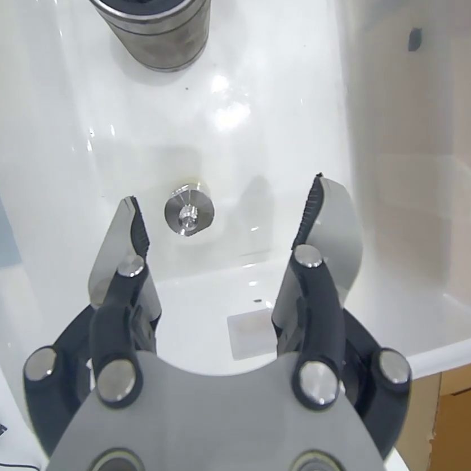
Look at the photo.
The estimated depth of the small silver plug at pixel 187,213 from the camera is 0.13 m.
